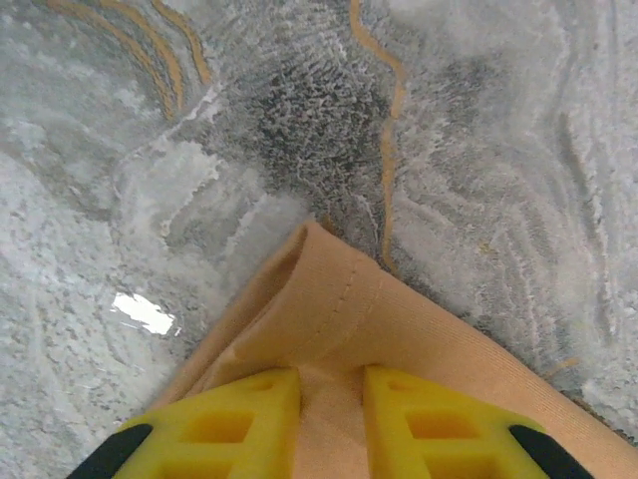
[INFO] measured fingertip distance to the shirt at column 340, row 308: 2.3 centimeters
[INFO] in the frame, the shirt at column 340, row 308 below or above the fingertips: above
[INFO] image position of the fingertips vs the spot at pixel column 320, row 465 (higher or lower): higher
